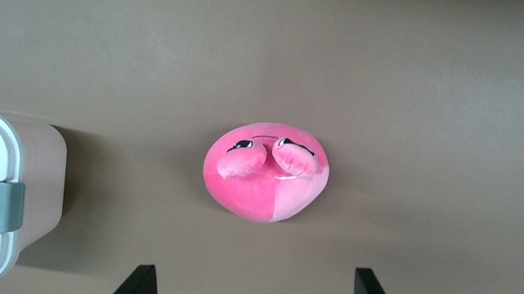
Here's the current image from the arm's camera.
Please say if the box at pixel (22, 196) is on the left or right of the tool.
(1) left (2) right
(1)
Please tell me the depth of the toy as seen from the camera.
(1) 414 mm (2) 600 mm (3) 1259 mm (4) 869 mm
(1)
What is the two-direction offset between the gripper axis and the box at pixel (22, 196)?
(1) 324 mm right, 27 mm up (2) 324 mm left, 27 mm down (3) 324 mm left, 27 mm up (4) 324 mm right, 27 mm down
(2)
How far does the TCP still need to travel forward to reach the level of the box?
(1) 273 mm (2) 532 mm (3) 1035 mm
(1)
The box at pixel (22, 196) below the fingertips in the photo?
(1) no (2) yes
(1)
